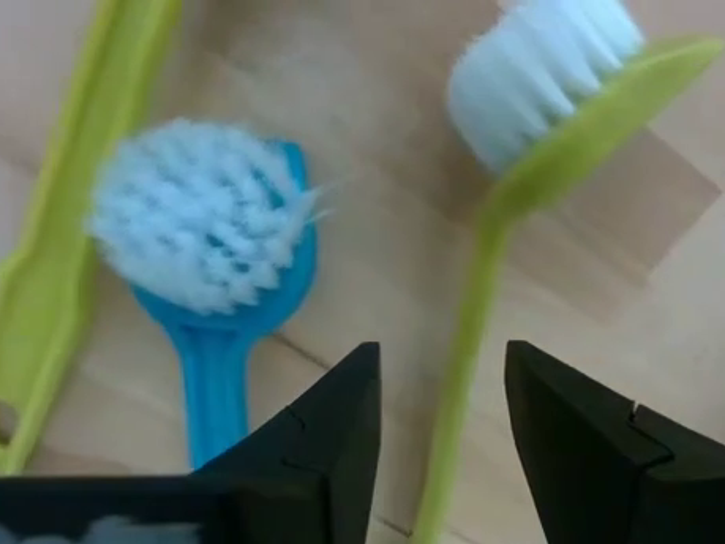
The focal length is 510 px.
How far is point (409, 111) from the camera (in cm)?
11.6
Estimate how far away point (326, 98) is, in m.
0.115
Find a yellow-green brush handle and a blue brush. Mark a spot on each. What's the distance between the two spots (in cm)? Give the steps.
Yellow-green brush handle: at (41, 293), depth ≈ 11.7 cm
Blue brush: at (204, 228), depth ≈ 8.9 cm
Difference across the image ≈ 5.0 cm
Depth difference = 11.7 - 8.9 = 2.8 cm
Straight-line distance = √(difference across the image² + depth difference²) = √(5.0² + 2.8²) = 5.7 cm
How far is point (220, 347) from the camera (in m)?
0.106
